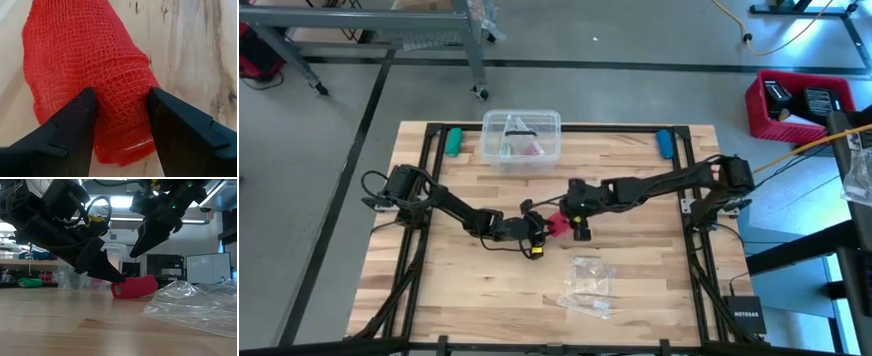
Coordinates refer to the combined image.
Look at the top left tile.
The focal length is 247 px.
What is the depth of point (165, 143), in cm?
8.2
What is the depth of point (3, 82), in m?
0.175
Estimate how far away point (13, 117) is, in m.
0.156
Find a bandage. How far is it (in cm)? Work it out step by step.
Pixel: (84, 64)
Endpoints: (32, 92), (140, 50)
Size in pixels = √((140 − 32)² + (92 − 50)²) = 116 px
True size ≈ 6.2 cm
Distance = focal length × true size / size in pixels = 247 × 6.2 / 116 = 13.2 cm
